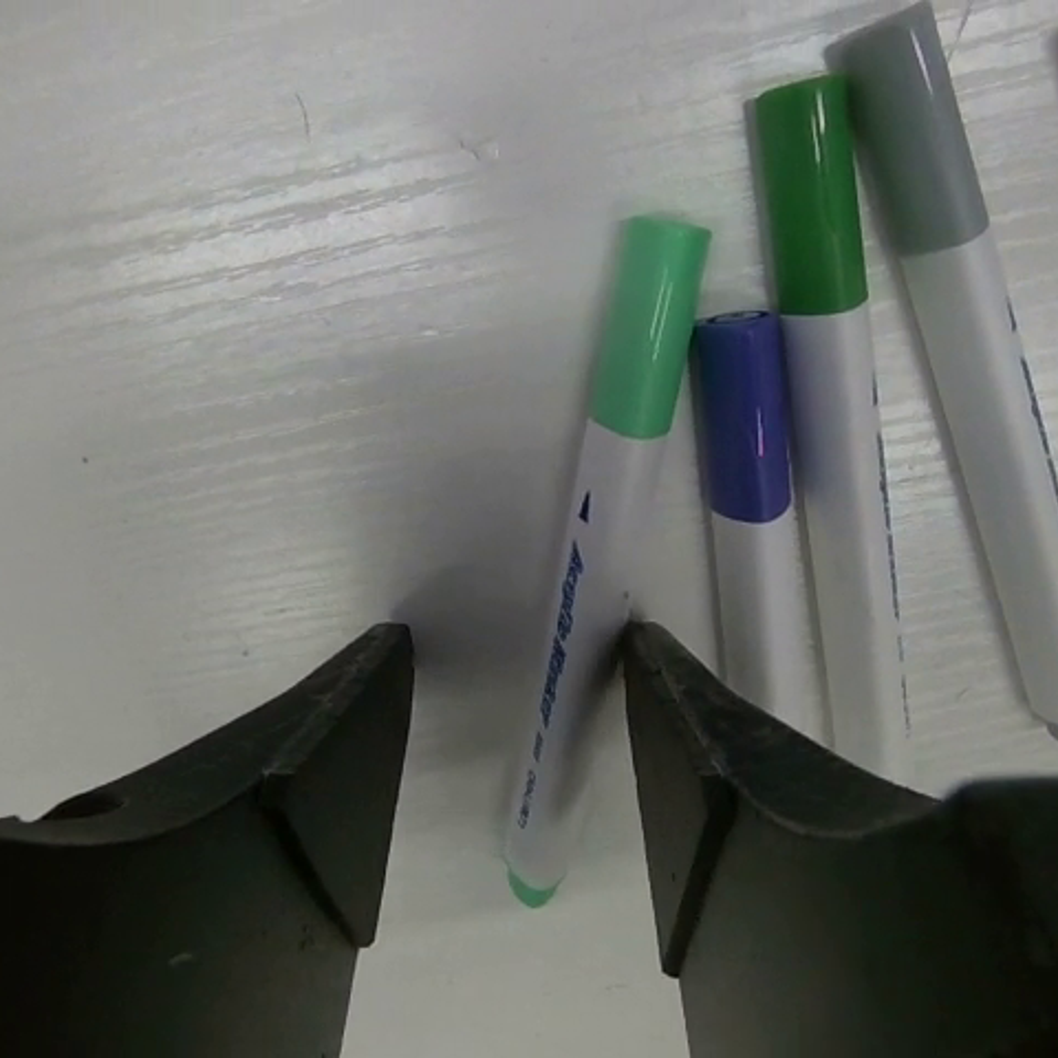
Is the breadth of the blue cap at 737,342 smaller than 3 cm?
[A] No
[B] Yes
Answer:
[B] Yes
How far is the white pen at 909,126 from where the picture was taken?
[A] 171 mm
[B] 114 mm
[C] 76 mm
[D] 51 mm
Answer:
[B] 114 mm
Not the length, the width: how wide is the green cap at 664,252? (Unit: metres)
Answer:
0.012 m
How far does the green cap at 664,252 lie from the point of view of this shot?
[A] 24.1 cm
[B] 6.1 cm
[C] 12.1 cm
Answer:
[C] 12.1 cm
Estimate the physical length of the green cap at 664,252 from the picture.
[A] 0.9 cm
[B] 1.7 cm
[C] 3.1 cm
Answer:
[C] 3.1 cm
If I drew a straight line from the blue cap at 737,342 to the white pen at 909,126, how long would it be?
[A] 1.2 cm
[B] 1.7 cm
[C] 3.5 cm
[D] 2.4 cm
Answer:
[C] 3.5 cm
